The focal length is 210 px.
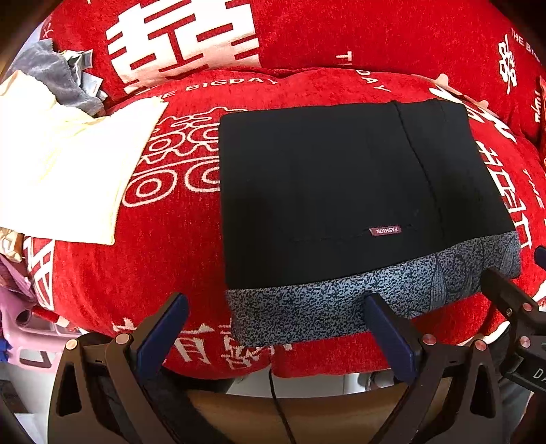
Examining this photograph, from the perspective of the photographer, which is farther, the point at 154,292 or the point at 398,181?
the point at 154,292

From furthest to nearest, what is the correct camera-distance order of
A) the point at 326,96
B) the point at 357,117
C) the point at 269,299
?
the point at 326,96 → the point at 357,117 → the point at 269,299

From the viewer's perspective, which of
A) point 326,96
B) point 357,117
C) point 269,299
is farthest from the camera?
point 326,96

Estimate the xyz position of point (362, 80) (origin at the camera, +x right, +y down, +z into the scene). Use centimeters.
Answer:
(17.8, -30.7, 31.5)

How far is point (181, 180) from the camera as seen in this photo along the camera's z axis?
0.219 metres

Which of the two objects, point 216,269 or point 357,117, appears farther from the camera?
point 216,269

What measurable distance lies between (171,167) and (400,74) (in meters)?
0.513

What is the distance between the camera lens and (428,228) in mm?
115

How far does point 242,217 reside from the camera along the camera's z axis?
141 mm

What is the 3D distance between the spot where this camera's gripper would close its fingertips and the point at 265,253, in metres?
0.022

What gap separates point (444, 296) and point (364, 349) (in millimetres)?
103

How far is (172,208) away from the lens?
20.6 cm

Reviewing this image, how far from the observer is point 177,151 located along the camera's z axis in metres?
0.238

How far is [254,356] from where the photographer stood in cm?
17.8

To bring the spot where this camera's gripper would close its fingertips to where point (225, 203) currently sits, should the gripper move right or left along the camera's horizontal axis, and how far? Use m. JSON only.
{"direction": "left", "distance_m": 0.035}

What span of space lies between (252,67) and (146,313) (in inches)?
19.95

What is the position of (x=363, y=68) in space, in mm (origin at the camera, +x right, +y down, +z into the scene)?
(198, -365, 333)

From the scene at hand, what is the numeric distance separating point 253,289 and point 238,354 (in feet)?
0.338

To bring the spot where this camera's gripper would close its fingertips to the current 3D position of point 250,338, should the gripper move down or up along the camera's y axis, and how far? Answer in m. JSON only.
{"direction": "down", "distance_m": 0.033}

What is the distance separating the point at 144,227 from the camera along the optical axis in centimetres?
19.8

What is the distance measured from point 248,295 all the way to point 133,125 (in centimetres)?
35.2

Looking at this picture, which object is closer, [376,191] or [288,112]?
[376,191]

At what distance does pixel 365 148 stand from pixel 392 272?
0.093 metres

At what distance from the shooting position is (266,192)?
0.471 ft

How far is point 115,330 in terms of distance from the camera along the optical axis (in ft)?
0.561

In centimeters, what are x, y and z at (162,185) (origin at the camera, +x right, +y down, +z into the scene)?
(-13.1, -5.5, 21.6)

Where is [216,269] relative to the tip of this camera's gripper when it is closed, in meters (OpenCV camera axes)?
(-0.054, 0.000, 0.060)
